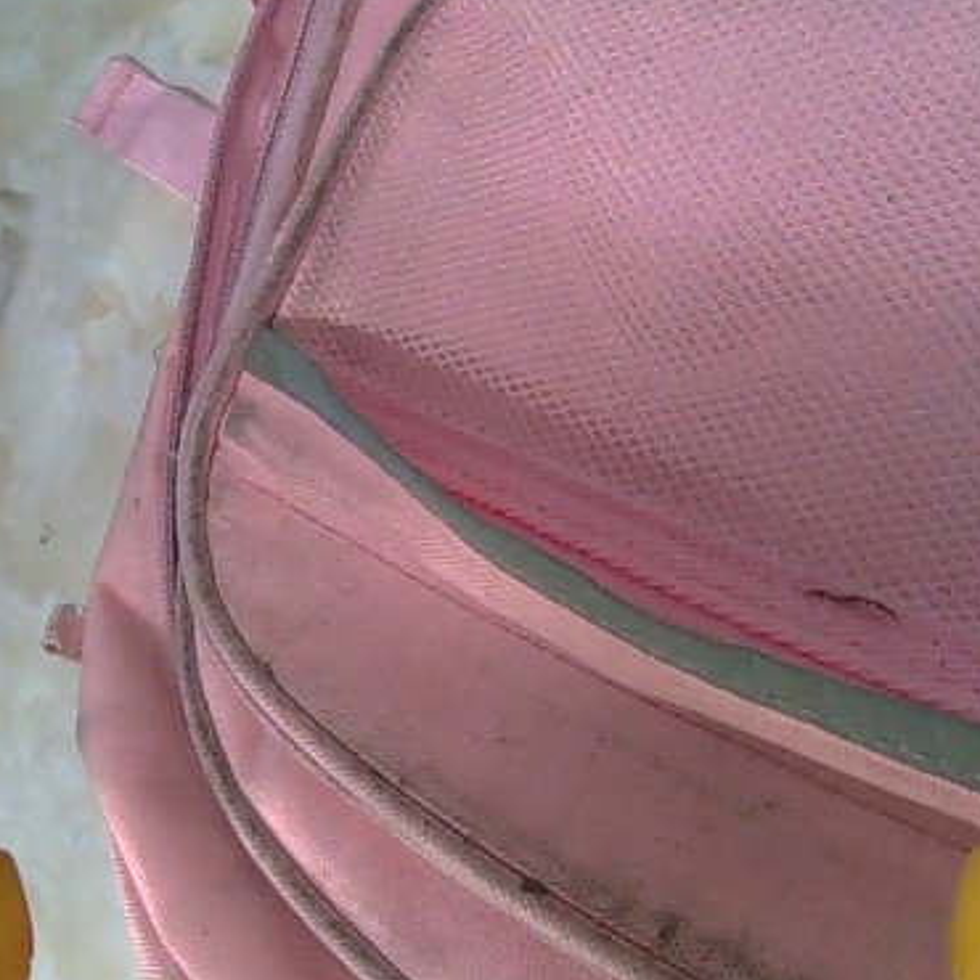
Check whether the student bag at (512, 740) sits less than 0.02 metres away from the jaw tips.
no
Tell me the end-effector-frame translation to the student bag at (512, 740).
right 0.003 metres, down 0.022 metres and forward 0.051 metres
